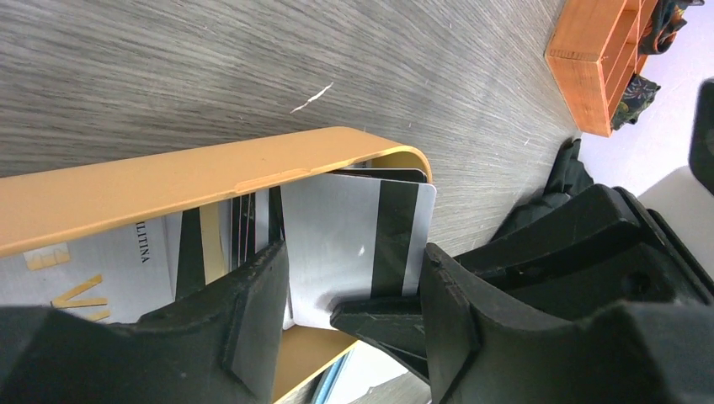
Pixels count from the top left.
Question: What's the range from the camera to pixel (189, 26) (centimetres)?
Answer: 11.0 cm

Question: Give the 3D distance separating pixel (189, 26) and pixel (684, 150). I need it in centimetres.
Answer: 77.3 cm

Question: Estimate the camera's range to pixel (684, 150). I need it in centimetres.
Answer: 59.9 cm

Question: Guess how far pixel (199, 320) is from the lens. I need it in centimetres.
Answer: 6.7 cm

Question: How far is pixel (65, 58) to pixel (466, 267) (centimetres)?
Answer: 14.8 cm

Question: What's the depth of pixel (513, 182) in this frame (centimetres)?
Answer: 43.8 cm

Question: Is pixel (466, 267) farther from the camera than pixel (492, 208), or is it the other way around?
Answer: pixel (492, 208)

